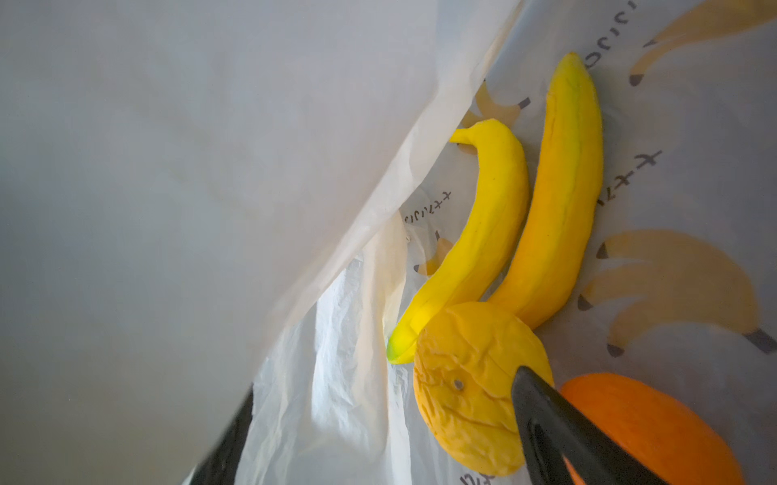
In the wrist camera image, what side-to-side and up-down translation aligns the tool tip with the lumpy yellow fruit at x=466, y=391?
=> 3.5 cm right, then 1.9 cm down
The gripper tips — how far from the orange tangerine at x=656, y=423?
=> 10.0 cm
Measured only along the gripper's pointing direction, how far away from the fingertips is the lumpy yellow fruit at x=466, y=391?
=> 1.3 cm
